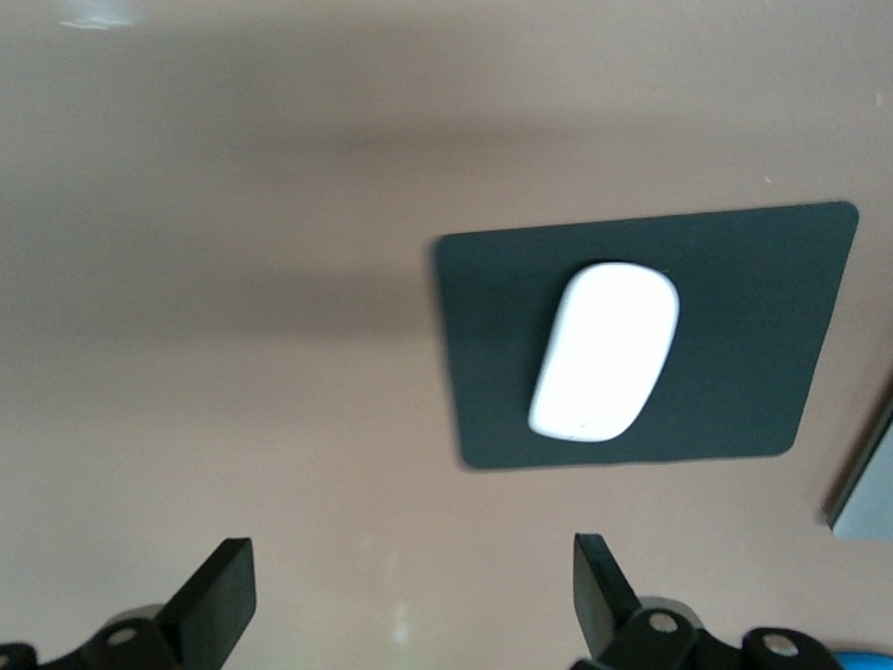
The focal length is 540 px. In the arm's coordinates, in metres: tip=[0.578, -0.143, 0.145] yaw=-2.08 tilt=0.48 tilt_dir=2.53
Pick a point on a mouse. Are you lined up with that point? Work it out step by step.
Mouse: at (618, 307)
Spot straight below the gripper: (446, 299)
Error right in the image: about 0.089 m
Error up in the image: about 0.007 m
Image right, in the arm's axes = (cos(yaw), sin(yaw)) = (cos(-2.08), sin(-2.08)) = (-0.487, -0.873)
Image up, in the arm's axes = (-sin(yaw), cos(yaw)) = (0.873, -0.487)
Move = error right * image right + error up * image up = 0.089 * (-0.487, -0.873) + 0.007 * (0.873, -0.487) = (-0.037, -0.081) m
New position = tip + move = (0.578, -0.143) + (-0.037, -0.081) = (0.541, -0.224) m
Length of the move = sqrt((-0.037)^2 + (-0.081)^2) = 0.089 m
Lined up (within 0.02 m)? 0.089 >= 0.02, so no
